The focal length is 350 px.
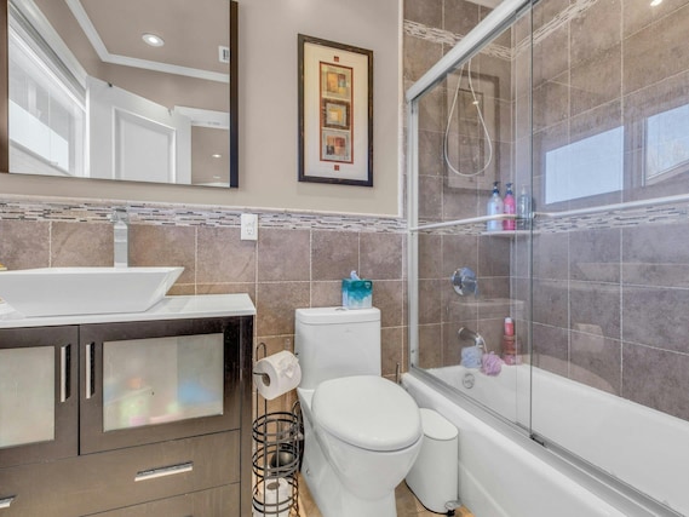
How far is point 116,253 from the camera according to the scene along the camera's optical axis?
4.71 feet

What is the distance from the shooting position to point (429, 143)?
6.30 ft

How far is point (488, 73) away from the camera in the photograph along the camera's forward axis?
1722 mm

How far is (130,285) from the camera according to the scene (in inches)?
43.0

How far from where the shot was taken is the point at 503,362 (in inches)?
60.8

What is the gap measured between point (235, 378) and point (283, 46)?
4.98 ft

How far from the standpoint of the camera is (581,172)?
5.18ft

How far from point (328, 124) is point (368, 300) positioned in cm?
92

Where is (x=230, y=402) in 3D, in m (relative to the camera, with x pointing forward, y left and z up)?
(1.19, 0.38, -0.48)

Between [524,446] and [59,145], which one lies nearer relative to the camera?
[524,446]

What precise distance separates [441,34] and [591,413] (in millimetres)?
2091

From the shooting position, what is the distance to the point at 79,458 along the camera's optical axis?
107 cm

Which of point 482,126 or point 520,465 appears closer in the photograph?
point 520,465

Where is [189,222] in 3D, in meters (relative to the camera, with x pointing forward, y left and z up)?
(1.58, 0.68, 0.16)

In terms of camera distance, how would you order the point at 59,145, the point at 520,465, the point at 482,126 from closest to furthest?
the point at 520,465, the point at 59,145, the point at 482,126

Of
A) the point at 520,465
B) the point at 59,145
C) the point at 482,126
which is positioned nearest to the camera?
the point at 520,465

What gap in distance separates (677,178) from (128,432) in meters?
2.12

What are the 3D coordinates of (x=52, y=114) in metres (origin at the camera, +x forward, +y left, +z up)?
(1.41, 1.13, 0.56)

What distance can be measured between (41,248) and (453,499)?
191 centimetres

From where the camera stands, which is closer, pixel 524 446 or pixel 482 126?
pixel 524 446

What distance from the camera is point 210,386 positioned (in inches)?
47.2

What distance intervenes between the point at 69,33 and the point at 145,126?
425mm

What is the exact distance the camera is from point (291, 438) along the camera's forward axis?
56.3 inches
